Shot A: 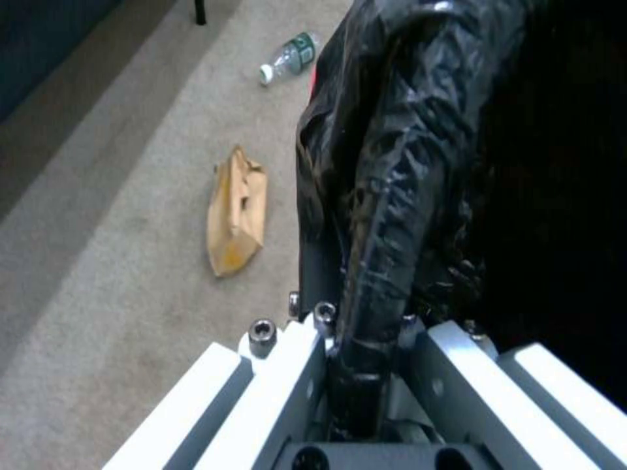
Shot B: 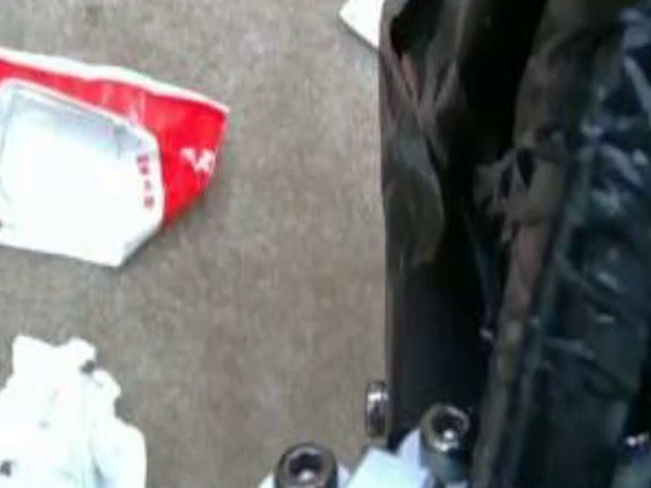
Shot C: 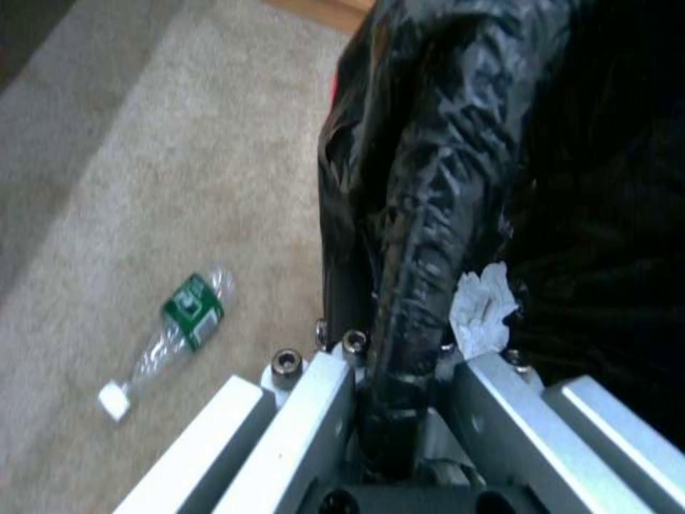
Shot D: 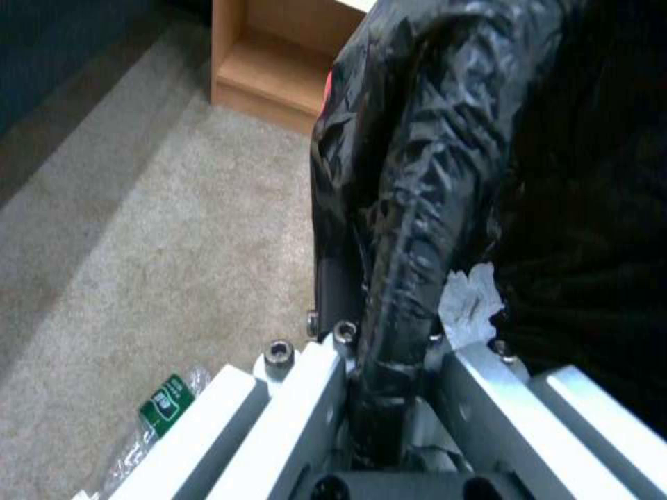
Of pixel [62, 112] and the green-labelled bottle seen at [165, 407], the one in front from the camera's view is the green-labelled bottle seen at [165, 407].
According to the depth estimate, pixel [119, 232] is 60.7cm from the camera.
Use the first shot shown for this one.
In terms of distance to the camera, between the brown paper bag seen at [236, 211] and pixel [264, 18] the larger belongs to pixel [264, 18].
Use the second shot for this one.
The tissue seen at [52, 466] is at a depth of 39.0cm.
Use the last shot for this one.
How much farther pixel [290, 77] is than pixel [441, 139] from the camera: 82.6cm.
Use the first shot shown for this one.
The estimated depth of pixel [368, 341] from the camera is 8.1cm.
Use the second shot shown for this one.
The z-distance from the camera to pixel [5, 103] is 41.6cm.
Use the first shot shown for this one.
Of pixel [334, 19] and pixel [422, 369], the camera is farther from pixel [334, 19].
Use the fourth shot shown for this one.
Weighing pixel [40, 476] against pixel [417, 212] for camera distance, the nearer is pixel [417, 212].
